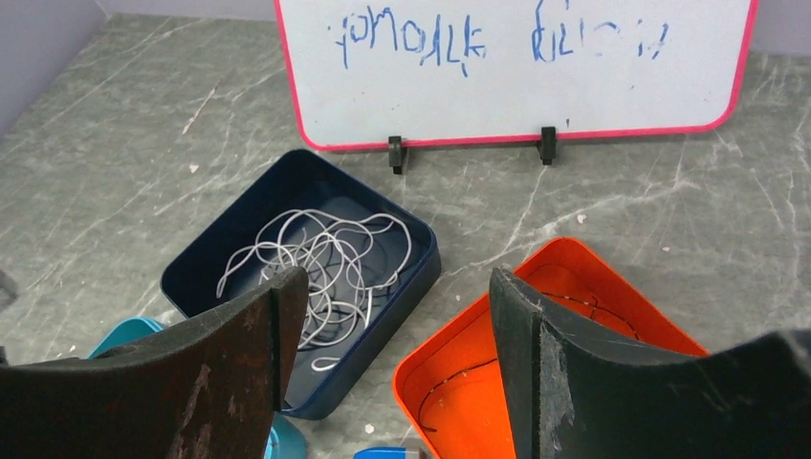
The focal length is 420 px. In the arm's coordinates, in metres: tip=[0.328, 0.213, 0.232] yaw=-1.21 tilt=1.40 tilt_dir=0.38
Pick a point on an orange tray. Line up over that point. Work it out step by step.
Orange tray: at (463, 402)
Where the gripper would land: (442, 385)
Offset right in the image ≈ 0.016 m
Offset up in the image ≈ -0.012 m
Image right, in the arm's axes = (cos(yaw), sin(yaw)) = (cos(-1.21), sin(-1.21)) = (0.353, -0.936)
Image up, in the arm's axes = (-sin(yaw), cos(yaw)) = (0.936, 0.353)
Move = offset right × image right + offset up × image up = 0.016 × (0.353, -0.936) + (-0.012) × (0.936, 0.353) = (-0.006, -0.019) m
New position = tip + move = (0.328, 0.213) + (-0.006, -0.019) = (0.322, 0.194) m
Distance to move = √((-0.006)² + (-0.019)²) = 0.01992 m
Already lined up (within 0.02 m)? 0.01992 < 0.02, so yes
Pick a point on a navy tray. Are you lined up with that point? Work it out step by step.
Navy tray: at (302, 184)
Where the gripper would land: (442, 385)
Offset right in the image ≈ -0.143 m
Offset up in the image ≈ 0.206 m
Image right, in the arm's axes = (cos(yaw), sin(yaw)) = (cos(-1.21), sin(-1.21)) = (0.353, -0.936)
Image up, in the arm's axes = (-sin(yaw), cos(yaw)) = (0.936, 0.353)
Move = offset right × image right + offset up × image up = -0.143 × (0.353, -0.936) + 0.206 × (0.936, 0.353) = (0.142, 0.207) m
New position = tip + move = (0.328, 0.213) + (0.142, 0.207) = (0.470, 0.420) m
Distance to move = √(0.142² + 0.207²) = 0.251 m
Lined up (within 0.02 m)? 0.251 ≥ 0.02, so no
